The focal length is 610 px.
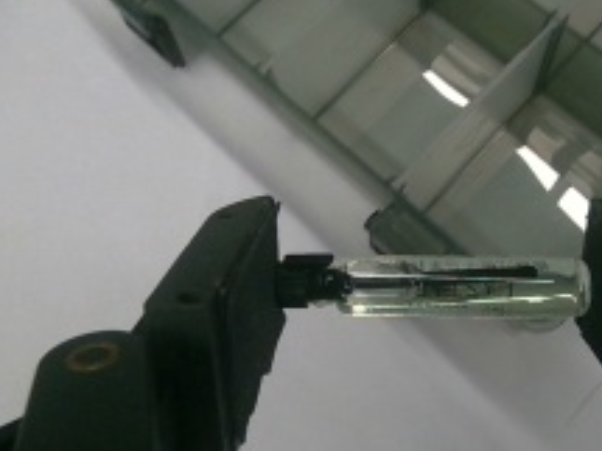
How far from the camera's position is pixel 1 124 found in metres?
0.228

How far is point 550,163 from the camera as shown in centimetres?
18.2

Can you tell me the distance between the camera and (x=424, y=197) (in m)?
0.175

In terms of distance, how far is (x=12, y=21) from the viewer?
240 mm

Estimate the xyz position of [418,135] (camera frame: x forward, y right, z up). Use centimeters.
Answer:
(19.5, 3.9, 2.9)

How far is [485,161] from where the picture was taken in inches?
7.34

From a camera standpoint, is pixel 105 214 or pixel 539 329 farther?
pixel 105 214

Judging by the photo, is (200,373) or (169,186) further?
(169,186)

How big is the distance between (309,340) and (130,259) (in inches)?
2.55

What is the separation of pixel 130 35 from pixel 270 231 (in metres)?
0.163

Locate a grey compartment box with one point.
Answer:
[519,49]

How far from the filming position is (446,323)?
178 mm

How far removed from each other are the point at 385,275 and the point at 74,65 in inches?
7.14

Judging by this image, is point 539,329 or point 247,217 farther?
point 539,329

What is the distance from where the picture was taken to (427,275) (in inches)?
3.37

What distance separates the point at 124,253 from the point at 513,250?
0.406 feet

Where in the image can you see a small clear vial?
[449, 287]

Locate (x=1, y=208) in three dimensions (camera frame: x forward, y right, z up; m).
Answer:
(0.219, -0.099, 0.006)

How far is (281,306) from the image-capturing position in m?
0.091
